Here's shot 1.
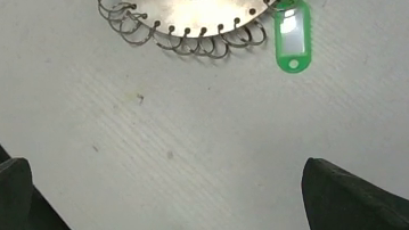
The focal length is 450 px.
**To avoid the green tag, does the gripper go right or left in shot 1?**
left

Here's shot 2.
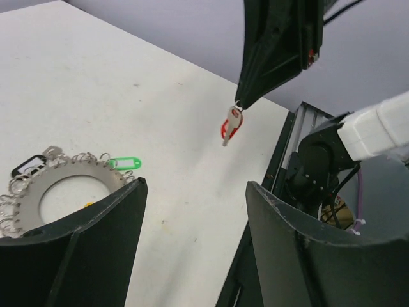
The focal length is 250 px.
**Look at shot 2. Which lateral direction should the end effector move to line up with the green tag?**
left

